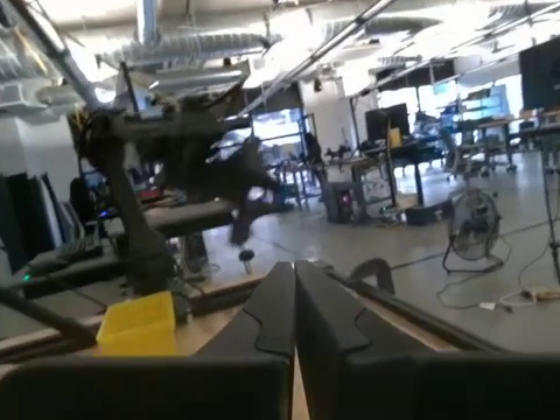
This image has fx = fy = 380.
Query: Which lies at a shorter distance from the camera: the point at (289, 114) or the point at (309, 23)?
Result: point at (309, 23)
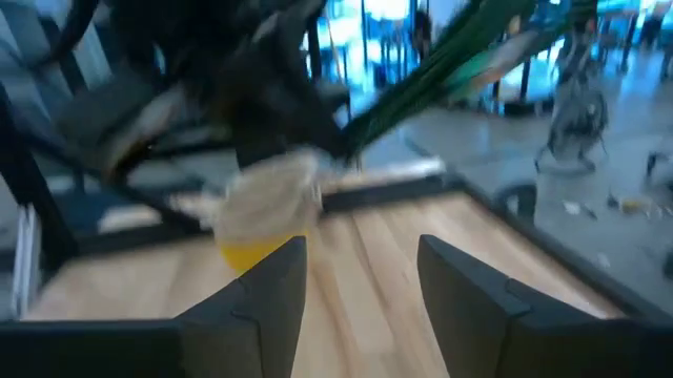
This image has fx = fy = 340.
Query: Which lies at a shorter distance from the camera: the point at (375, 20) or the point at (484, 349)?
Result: point at (484, 349)
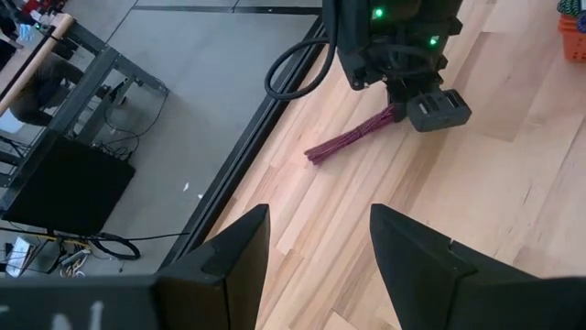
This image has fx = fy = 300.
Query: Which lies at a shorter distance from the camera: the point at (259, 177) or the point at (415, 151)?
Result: point at (415, 151)
